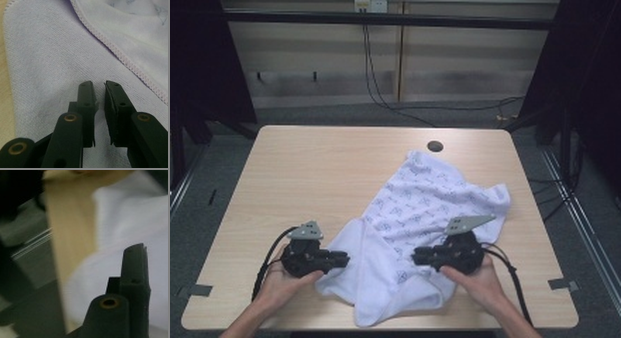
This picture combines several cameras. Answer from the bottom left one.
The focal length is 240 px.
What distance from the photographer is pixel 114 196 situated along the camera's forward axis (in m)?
0.252

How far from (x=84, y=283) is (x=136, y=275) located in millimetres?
133

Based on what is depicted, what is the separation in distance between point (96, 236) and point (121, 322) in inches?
7.59

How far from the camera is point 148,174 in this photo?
21.7cm

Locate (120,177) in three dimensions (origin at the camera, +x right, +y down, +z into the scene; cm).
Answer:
(4.4, -9.2, 28.8)

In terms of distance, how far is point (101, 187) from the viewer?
29.5cm

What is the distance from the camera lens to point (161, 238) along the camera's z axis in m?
0.196

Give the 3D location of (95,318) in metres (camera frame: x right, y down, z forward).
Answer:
(0.003, 0.017, 0.065)

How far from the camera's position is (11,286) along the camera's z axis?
50.8cm

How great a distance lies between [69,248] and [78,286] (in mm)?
60

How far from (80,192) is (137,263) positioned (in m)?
0.238

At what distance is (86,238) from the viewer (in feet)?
0.841

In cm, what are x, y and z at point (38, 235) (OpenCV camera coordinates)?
(-25.0, -10.8, 149.6)

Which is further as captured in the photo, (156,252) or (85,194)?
(85,194)

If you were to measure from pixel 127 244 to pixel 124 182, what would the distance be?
0.085 m

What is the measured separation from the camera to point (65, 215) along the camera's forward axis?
0.300 metres

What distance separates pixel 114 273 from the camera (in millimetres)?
199

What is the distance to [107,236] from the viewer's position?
0.749ft

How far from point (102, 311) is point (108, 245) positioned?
0.158 metres
